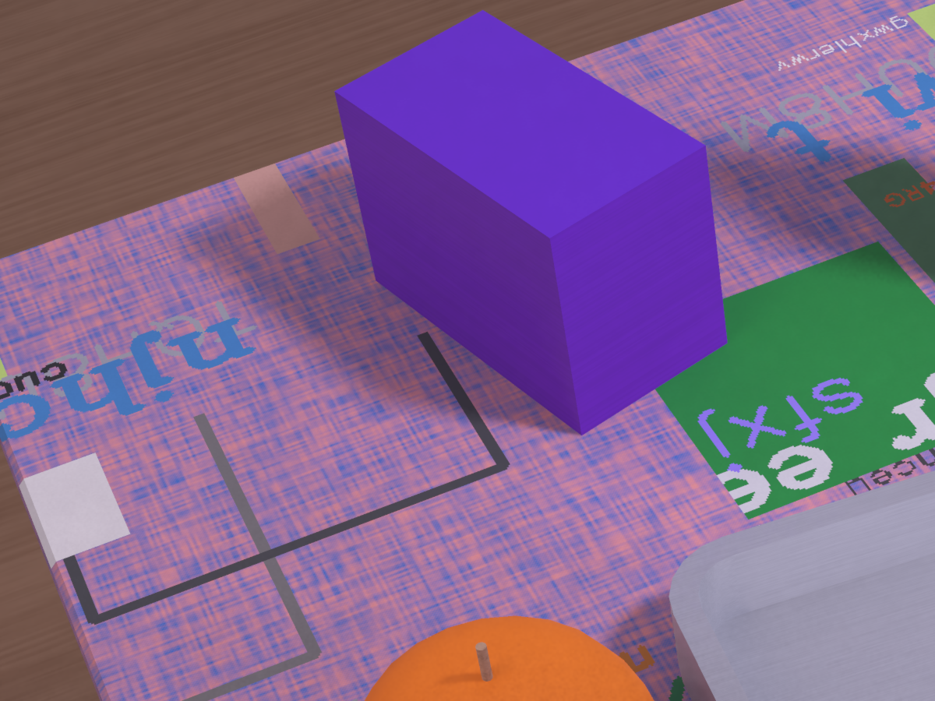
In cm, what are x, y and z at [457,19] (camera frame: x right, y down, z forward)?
(-0.9, -29.5, 237.9)

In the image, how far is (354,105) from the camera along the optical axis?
30.66 inches

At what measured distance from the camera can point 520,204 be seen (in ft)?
2.40

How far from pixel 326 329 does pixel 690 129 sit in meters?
0.14

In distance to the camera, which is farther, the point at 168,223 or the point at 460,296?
the point at 168,223

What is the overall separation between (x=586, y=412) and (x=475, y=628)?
0.15 m

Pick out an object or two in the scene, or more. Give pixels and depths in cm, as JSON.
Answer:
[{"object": "block", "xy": [537, 217], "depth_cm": 72.5}]

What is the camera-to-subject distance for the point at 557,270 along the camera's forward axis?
725 mm

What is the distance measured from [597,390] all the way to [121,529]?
0.14m

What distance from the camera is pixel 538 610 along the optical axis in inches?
28.09

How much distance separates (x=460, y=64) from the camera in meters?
0.79

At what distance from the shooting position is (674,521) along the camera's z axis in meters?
0.73

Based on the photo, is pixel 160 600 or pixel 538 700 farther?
pixel 160 600

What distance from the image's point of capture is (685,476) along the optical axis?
29.30 inches

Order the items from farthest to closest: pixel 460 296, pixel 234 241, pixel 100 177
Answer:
pixel 100 177, pixel 234 241, pixel 460 296

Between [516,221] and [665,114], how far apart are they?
0.529 feet

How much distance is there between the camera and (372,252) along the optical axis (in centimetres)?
82.3

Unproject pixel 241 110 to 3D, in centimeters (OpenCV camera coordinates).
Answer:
(-19.6, -20.9, 232.0)
